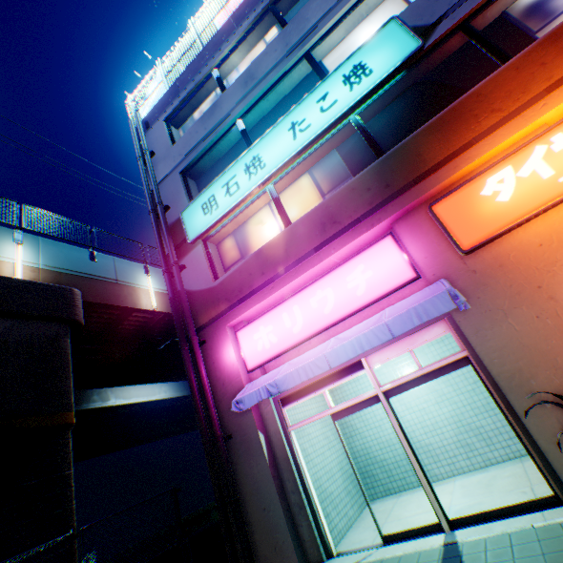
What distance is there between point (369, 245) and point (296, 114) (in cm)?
435

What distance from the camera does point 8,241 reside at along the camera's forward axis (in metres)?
10.5

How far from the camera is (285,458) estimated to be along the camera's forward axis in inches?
270

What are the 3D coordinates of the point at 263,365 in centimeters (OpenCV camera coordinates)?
(-45, 219, 793)

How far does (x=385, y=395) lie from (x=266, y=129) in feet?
27.9

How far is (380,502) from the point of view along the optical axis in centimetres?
801

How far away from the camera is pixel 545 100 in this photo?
5.31m

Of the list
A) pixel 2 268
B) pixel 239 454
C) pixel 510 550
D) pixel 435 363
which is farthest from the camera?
pixel 2 268

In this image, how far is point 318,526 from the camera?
20.6ft

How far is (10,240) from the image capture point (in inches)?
417

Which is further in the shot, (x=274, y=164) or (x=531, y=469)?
(x=274, y=164)

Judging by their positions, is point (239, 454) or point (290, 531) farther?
point (239, 454)

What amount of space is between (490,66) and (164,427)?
37967mm

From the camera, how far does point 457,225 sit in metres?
5.76

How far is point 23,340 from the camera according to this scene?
8.69m

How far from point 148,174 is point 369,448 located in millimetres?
12218

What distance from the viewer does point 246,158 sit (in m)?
8.96

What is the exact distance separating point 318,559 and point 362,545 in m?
0.92

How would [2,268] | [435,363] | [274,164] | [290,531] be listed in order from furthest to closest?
[2,268] > [274,164] > [290,531] > [435,363]

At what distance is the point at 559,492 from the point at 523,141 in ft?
19.3

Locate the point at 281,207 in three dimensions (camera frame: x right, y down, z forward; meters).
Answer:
(-0.01, -1.98, 8.16)

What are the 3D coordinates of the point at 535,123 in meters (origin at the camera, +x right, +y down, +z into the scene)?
(4.54, -2.82, 5.40)

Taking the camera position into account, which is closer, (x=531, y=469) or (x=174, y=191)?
(x=531, y=469)
